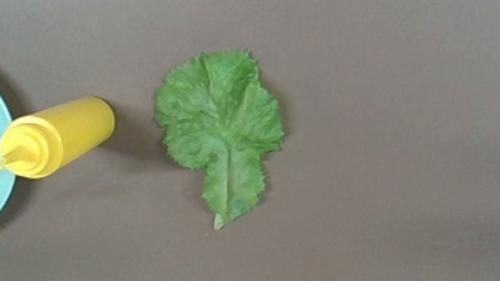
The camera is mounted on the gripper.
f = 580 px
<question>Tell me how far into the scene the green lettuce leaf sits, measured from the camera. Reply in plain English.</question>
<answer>The green lettuce leaf sits 54.4 cm from the camera.</answer>
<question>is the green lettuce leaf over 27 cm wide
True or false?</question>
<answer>False.</answer>
